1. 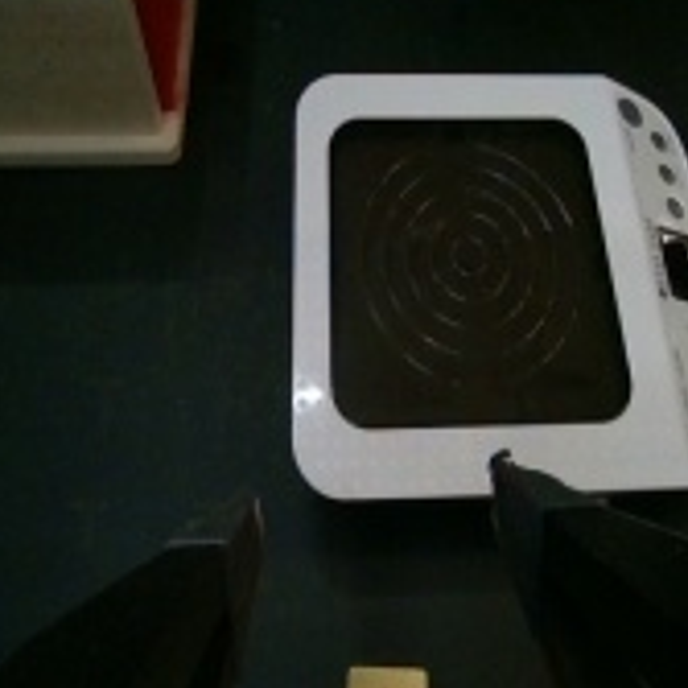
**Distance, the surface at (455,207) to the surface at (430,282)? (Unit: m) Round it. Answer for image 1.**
0.03

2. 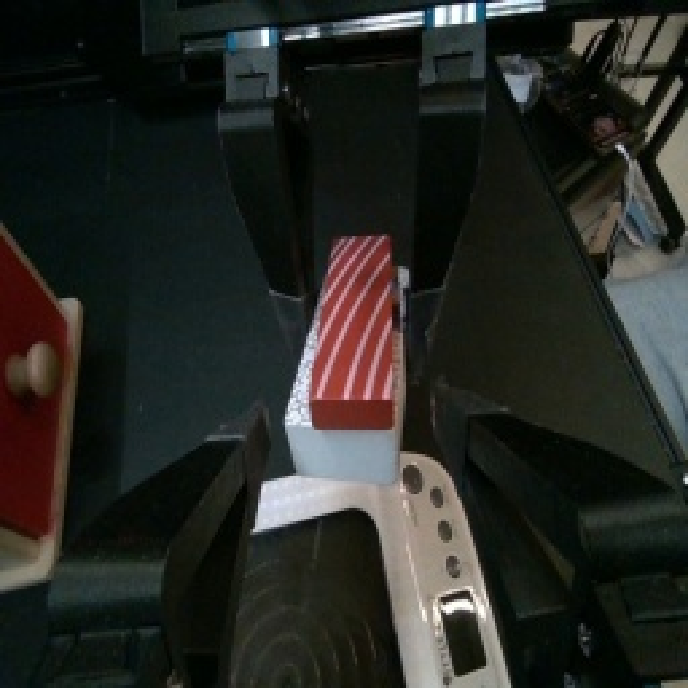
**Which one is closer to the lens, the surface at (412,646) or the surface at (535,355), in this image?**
surface at (412,646)

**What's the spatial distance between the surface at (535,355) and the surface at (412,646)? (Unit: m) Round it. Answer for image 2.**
0.18

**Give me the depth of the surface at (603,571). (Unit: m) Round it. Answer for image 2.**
0.07

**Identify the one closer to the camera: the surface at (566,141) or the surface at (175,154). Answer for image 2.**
surface at (175,154)

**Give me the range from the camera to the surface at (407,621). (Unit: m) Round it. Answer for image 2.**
0.21

